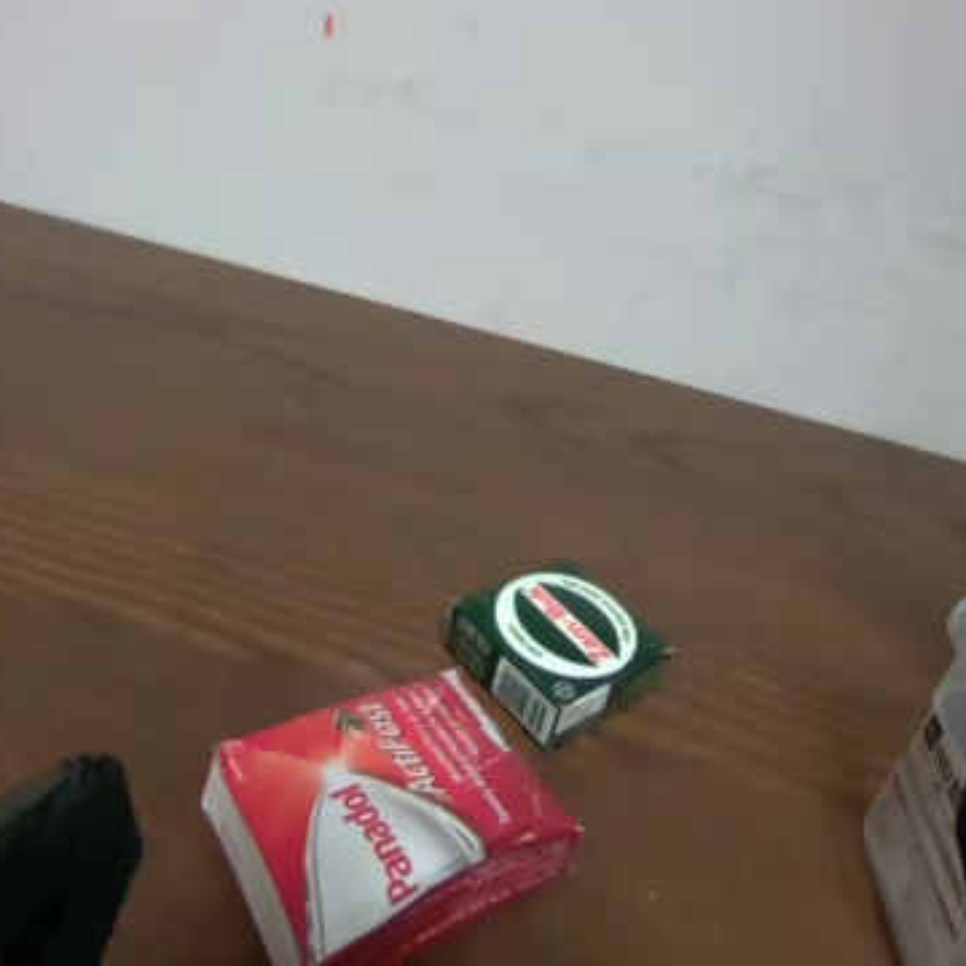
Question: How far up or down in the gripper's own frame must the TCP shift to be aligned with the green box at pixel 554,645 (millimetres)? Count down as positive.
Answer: 123

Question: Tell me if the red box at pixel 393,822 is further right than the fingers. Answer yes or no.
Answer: No.

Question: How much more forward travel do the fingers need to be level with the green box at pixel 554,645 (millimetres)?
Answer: 194

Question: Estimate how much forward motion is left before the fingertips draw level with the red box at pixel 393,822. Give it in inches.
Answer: 3.9

